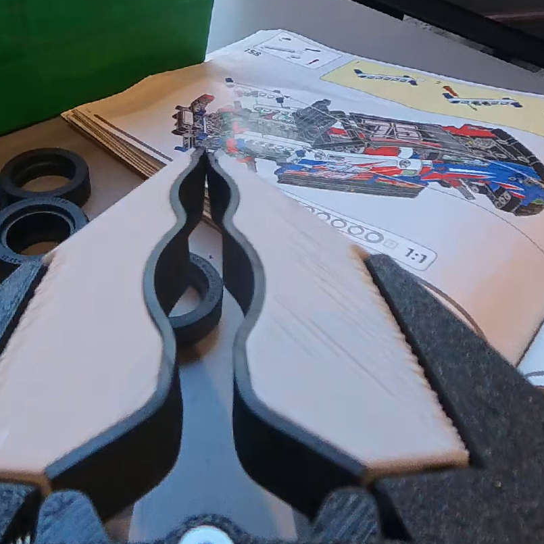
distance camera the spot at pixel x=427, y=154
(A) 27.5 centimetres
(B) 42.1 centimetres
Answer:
(A) 27.5 centimetres
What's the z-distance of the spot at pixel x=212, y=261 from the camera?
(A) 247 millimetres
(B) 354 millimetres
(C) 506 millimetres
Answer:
(A) 247 millimetres
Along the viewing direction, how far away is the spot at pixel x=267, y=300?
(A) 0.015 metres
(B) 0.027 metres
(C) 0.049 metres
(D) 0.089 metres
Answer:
(D) 0.089 metres
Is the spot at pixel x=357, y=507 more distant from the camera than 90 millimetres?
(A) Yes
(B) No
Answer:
(B) No
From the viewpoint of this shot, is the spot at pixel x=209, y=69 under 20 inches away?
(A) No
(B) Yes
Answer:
(B) Yes
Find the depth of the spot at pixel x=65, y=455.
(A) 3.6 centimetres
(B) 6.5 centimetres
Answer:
(B) 6.5 centimetres
